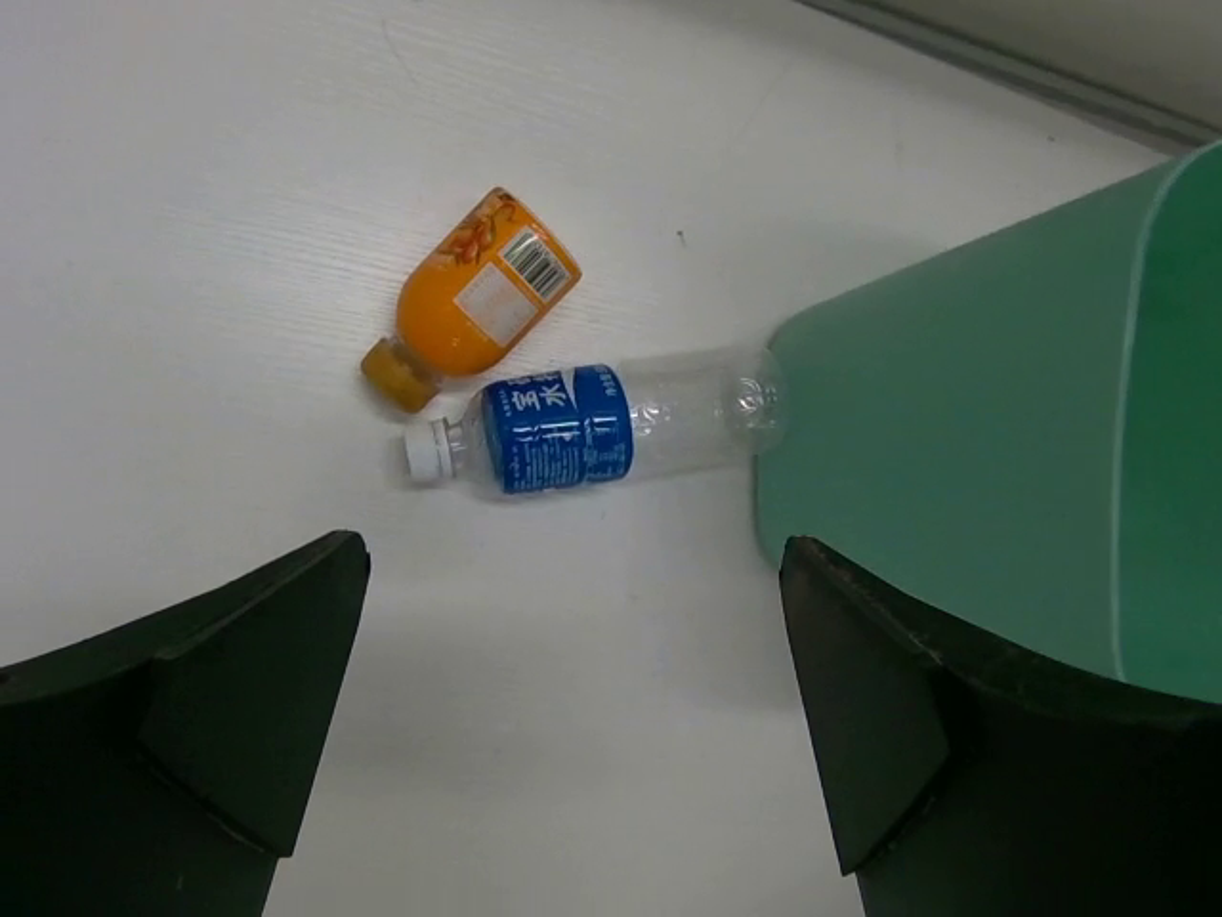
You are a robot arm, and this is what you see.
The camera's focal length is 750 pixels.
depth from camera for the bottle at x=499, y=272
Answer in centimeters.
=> 36.7 centimeters
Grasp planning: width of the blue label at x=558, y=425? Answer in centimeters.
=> 7.4 centimeters
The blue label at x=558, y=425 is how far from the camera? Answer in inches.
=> 15.2 inches
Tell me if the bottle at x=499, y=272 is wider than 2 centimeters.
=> yes
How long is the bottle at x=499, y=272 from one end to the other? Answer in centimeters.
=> 11.7 centimeters
